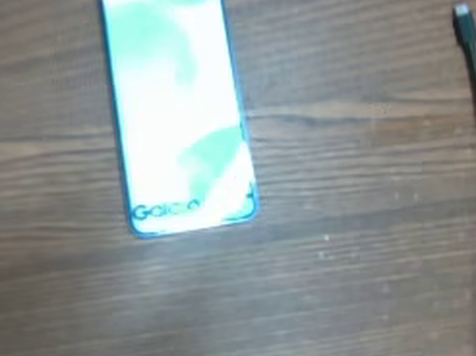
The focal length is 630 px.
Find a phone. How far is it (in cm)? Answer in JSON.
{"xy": [182, 132], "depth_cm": 37.5}
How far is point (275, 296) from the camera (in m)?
0.376
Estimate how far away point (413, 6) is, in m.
0.424
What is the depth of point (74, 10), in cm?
38.6
